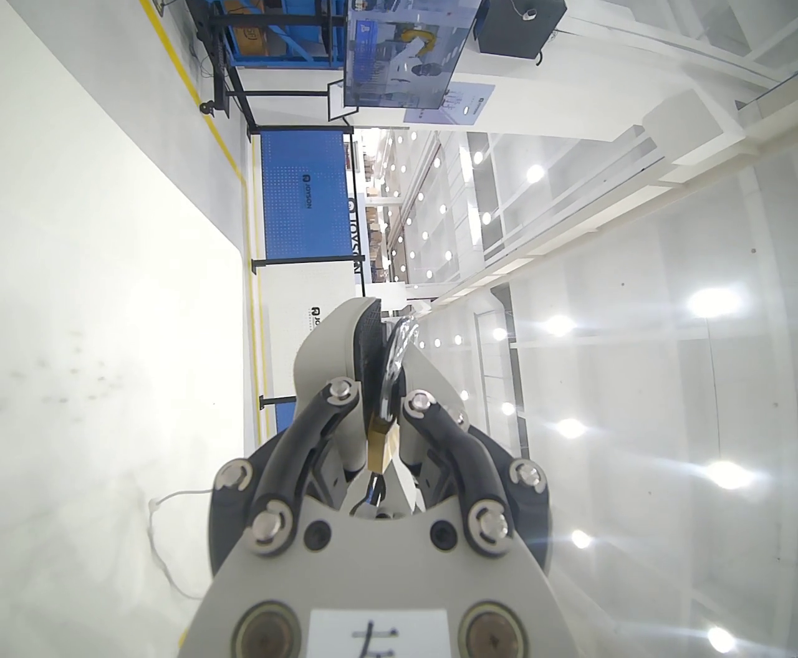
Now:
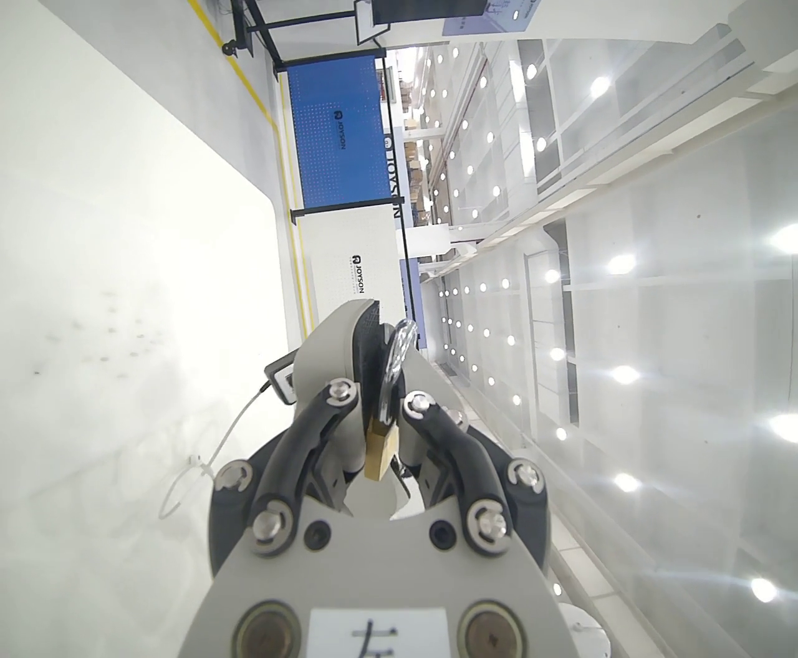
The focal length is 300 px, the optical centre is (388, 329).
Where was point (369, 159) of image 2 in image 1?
[333, 219]
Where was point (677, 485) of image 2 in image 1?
[628, 537]
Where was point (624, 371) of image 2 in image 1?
[570, 424]
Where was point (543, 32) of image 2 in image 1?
[489, 126]
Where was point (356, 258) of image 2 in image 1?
[316, 309]
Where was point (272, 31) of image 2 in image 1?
[249, 98]
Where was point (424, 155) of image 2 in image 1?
[384, 219]
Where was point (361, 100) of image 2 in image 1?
[329, 167]
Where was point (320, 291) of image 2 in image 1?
[276, 342]
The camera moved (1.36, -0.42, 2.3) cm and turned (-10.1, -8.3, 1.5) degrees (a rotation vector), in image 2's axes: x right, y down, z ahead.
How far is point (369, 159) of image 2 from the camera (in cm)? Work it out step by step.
In image 1: (333, 219)
Lens distortion: small
Without the rotation = (333, 219) rotated by (10.1, 8.3, -1.5) degrees = (371, 158)
Shift in x = 371 - 369 = 2 px, too small to triangulate
Estimated depth: about 273.8 cm
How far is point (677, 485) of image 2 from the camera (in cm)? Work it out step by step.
In image 1: (628, 537)
Lens distortion: too large to triangulate
Estimated depth: about 485.8 cm
